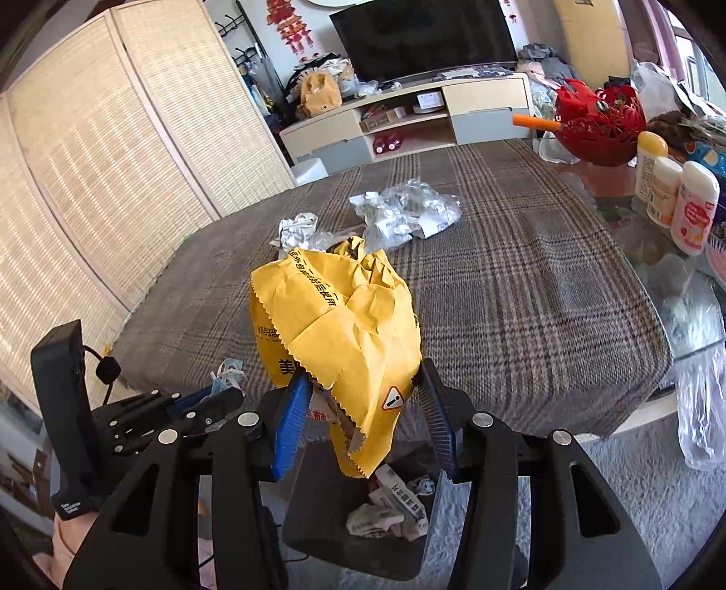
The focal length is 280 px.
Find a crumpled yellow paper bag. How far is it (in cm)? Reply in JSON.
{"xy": [338, 318], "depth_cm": 10.6}
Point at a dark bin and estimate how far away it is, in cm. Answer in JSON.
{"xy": [363, 536], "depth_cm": 35.2}
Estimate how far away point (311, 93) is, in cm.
129.5
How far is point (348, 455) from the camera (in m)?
0.108
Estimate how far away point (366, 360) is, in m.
0.100
